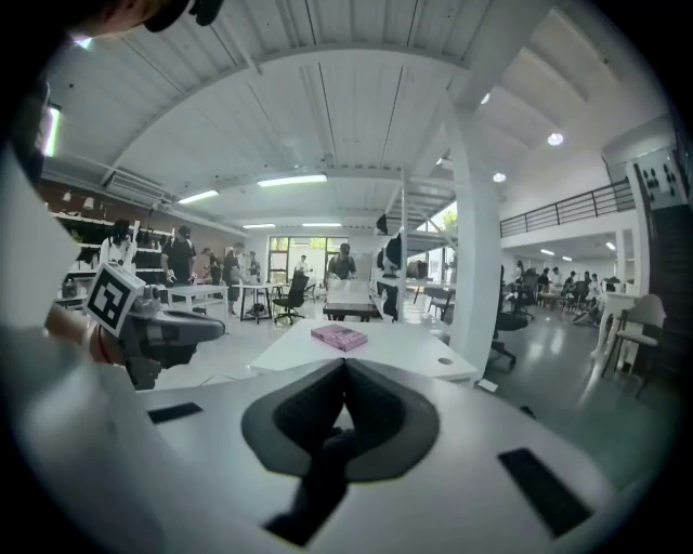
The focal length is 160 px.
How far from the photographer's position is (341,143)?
1.901 m

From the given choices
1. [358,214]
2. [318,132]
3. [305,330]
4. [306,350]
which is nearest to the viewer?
[306,350]

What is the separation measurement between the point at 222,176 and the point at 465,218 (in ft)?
12.820

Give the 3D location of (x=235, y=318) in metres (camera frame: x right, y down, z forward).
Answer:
(-2.366, 0.841, 2.938)

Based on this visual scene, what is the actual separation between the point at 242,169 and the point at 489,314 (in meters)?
3.921

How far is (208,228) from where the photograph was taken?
13.152 feet

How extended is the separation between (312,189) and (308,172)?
2.422ft

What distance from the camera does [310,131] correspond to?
1.657m

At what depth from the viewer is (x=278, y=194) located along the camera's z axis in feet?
11.291

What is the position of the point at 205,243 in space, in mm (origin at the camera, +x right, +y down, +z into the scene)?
(-4353, -1040, 3925)

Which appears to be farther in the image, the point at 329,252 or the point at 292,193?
the point at 329,252

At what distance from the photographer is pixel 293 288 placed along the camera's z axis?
333.7 cm

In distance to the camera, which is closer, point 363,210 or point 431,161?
point 431,161

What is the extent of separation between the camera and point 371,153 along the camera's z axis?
82.03 inches

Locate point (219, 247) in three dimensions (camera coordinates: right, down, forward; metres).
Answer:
(-3.971, -0.952, 4.161)

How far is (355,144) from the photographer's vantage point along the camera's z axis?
191.8 centimetres

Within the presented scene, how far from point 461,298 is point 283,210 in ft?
15.625

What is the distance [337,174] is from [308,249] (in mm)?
2431

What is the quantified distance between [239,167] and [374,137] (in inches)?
91.06

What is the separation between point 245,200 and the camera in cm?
360.4

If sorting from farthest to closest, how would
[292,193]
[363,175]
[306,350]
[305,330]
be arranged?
[292,193]
[363,175]
[305,330]
[306,350]

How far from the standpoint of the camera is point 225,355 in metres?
1.631
